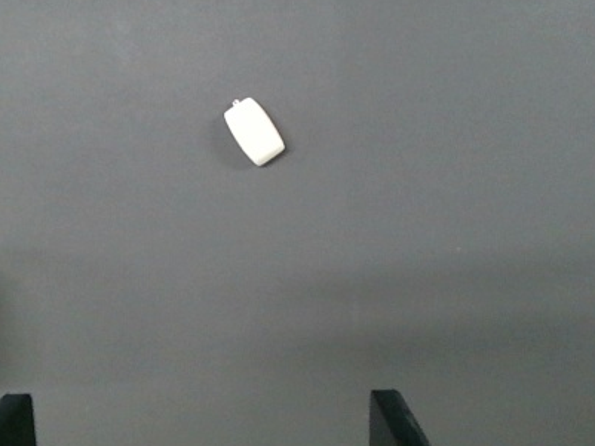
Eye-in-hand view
<question>camera to the point at (530, 338) distance pls
Tell me briefly.</question>
<answer>Seen from the camera, the point at (530, 338) lies at a depth of 63.2 cm.</answer>
<question>Please give distance of the point at (239, 421) from the point at (410, 25). Tell me briefly.</question>
<answer>As the crow flies, the point at (239, 421) to the point at (410, 25) is 44.9 cm.</answer>
<question>How much distance separates the camera from the point at (563, 344)? Tell me briefly.</question>
<answer>The distance from the camera to the point at (563, 344) is 63.5 cm.</answer>
